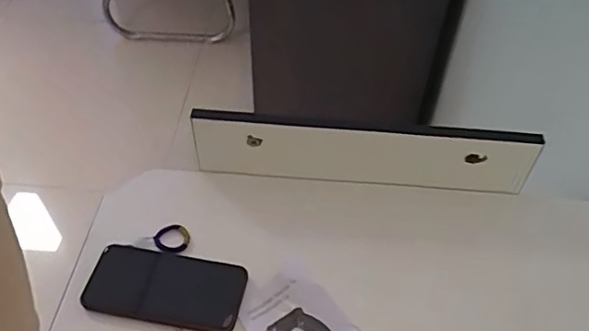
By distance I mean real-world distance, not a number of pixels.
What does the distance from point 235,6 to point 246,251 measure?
5.537 feet

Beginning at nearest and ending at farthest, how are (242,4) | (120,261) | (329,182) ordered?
1. (120,261)
2. (329,182)
3. (242,4)

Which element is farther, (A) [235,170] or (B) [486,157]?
(A) [235,170]

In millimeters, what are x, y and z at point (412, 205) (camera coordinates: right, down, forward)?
(148, 50, 682)

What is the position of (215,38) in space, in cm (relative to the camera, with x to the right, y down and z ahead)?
(-28.9, -46.8, 201.8)

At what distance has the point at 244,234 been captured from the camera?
25.21 inches

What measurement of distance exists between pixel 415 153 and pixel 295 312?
0.772 ft

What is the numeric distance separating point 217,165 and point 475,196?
12.81 inches

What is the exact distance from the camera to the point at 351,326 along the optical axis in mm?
562

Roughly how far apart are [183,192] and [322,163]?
17.4 cm

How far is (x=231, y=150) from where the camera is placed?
0.68 m

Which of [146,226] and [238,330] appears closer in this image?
[238,330]

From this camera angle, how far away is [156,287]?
59.1cm

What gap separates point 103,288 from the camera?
0.58 meters

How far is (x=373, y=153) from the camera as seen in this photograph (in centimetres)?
66.1

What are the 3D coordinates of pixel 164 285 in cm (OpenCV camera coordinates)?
(-14.1, 13.0, 59.4)

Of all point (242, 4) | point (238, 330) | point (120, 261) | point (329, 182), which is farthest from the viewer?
point (242, 4)

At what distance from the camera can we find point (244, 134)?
2.134 ft

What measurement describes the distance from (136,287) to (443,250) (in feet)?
1.17

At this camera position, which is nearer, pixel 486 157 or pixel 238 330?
pixel 238 330

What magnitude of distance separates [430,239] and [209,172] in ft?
0.95

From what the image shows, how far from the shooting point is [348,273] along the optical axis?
2.014 feet

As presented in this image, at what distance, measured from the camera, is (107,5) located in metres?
2.41
